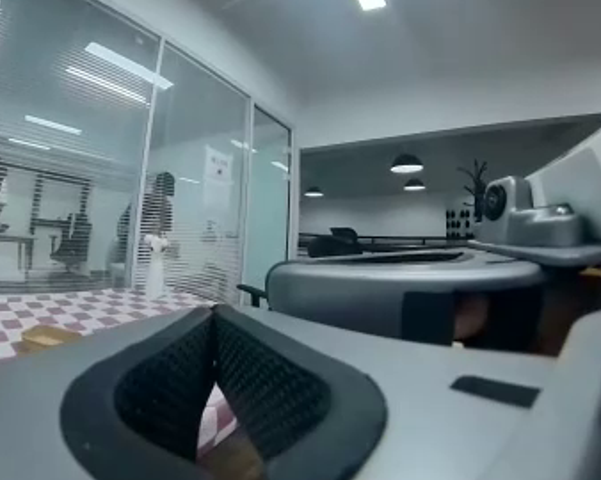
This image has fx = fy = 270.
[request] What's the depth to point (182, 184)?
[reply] 1.59 m
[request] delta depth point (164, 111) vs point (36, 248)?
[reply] 0.54 m
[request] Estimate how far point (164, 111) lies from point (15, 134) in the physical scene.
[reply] 0.91 m
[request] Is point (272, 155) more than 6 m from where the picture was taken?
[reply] No
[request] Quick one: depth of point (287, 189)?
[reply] 3.00 m
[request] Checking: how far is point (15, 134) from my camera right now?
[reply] 0.64 m
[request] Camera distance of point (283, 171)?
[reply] 2.90 m
